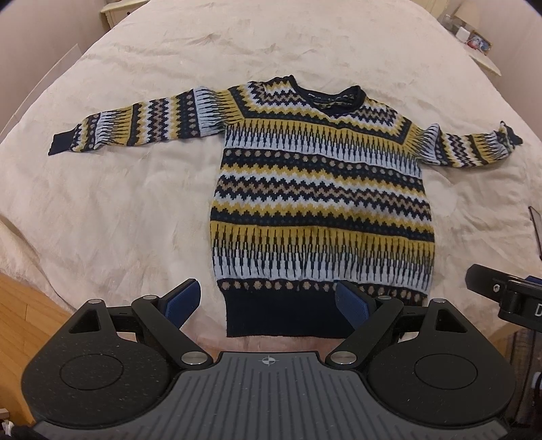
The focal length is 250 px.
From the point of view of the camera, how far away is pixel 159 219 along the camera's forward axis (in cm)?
39.7

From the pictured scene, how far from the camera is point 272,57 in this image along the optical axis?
55.7 centimetres

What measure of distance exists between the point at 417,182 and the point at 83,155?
2.256 feet

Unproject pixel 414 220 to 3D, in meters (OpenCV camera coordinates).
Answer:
(0.268, -0.016, 0.409)

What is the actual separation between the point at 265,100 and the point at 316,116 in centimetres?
11.4

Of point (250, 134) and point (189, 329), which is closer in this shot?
point (189, 329)

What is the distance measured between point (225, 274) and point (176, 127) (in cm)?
29.8

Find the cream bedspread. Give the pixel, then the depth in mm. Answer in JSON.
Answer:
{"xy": [136, 210], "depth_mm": 394}

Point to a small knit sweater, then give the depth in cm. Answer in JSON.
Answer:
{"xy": [322, 203], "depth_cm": 40.6}

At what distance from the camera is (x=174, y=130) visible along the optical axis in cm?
44.1

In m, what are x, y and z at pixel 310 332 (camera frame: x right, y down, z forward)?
(0.064, 0.154, 0.354)

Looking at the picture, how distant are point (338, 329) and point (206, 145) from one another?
1.273 feet

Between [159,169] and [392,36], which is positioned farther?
[392,36]

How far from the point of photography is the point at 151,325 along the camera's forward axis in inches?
2.99

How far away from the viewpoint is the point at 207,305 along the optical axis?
0.354 metres

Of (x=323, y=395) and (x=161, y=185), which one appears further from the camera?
(x=161, y=185)

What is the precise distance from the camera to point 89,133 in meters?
0.421

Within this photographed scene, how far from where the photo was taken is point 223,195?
406mm

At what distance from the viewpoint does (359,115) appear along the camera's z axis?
499mm
